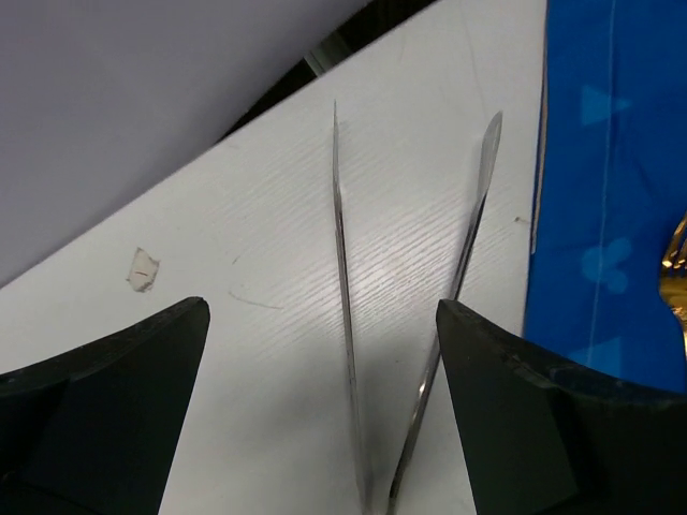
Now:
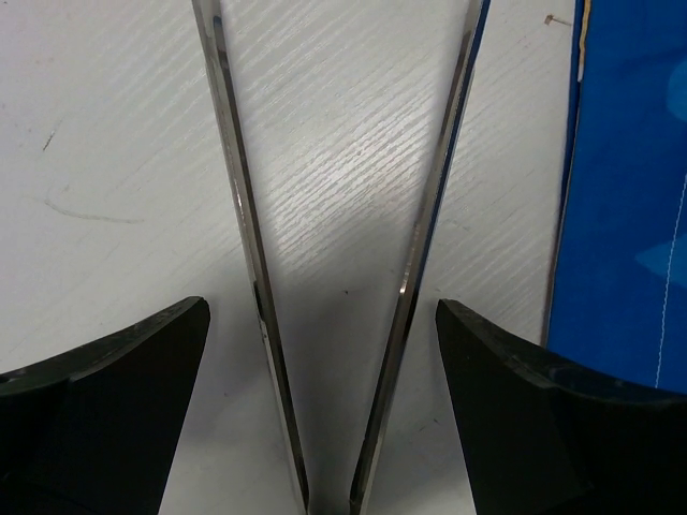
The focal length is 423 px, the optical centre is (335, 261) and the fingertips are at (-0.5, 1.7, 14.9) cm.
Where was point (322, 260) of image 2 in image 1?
[384, 340]
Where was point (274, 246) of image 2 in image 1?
[357, 329]
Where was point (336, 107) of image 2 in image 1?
[398, 255]
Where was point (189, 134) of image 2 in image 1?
[316, 259]
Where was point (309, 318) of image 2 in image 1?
[374, 373]
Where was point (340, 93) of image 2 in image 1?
[402, 248]
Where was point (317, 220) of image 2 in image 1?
[382, 317]
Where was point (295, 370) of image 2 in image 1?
[363, 401]
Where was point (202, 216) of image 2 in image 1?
[317, 308]
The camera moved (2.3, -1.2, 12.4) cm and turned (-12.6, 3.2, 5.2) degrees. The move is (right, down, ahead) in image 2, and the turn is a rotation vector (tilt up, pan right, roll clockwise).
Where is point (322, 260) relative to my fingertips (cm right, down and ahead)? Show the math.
Same point in image 1: (384, 340)
Lens distortion: small
Corrected for the turn = (384, 340) rotated by (12.6, -3.2, -5.2) degrees = (362, 242)
Disparity in x = 362 − 322 = 40 px
Pixels from centre = 362 − 335 = 27 px
Depth = (focal length × move right − pixels from centre × move ahead) / disparity = (423 × 2.3 − 27 × 12.4) / 40 = (972.9 − 334.8) / 40 = 638.1 / 40 = 16.0 cm
Right of the camera = (x − centre x) × depth / focal length = (322 − 335) × 16.0 / 423 = -0.5 cm
Down from the camera = (y − centre y) × depth / focal length = (260 − 261) × 16.0 / 423 = 0.0 cm
Offset = (right, down, depth) − fingertips = (-0.5, 0.0, 16.0) − (-0.5, 1.7, 14.9) = (0.0, -1.7, 1.1) cm
Between the fingers? no
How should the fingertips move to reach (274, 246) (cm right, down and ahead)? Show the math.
Same point in image 1: (357, 329)
Lens distortion: small
Corrected for the turn = (357, 329) rotated by (12.6, -3.2, -5.2) degrees = (335, 234)
Disparity in x = 335 − 274 = 61 px
Pixels from centre = 335 − 335 = 0 px
Depth = (focal length × move right − pixels from centre × move ahead) / disparity = (423 × 2.3 − 0 × 12.4) / 61 = (972.9 − 0) / 61 = 972.9 / 61 = 15.9 cm
Right of the camera = (x − centre x) × depth / focal length = (274 − 335) × 15.9 / 423 = -2.3 cm
Down from the camera = (y − centre y) × depth / focal length = (246 − 261) × 15.9 / 423 = -0.6 cm
Offset = (right, down, depth) − fingertips = (-2.3, -0.6, 15.9) − (-0.5, 1.7, 14.9) = (-1.8, -2.3, 1.0) cm
Between the fingers? no
